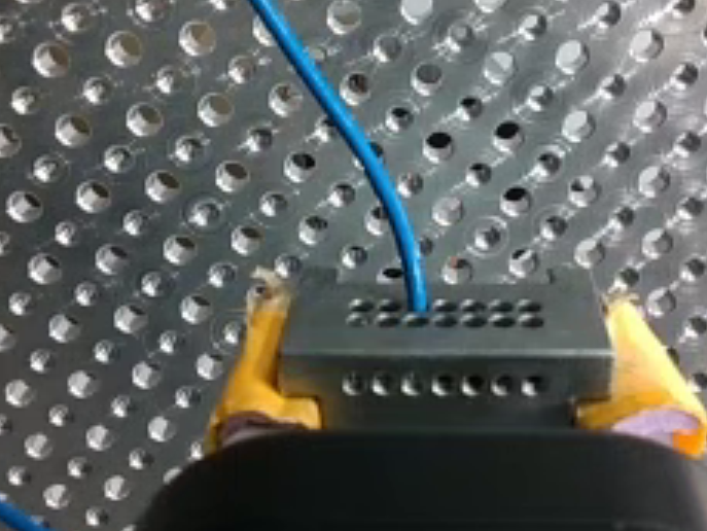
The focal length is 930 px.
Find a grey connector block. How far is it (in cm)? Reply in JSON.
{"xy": [486, 362], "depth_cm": 11.3}
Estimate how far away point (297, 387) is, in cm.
11.5
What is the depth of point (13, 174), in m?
0.266
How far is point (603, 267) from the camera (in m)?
0.281
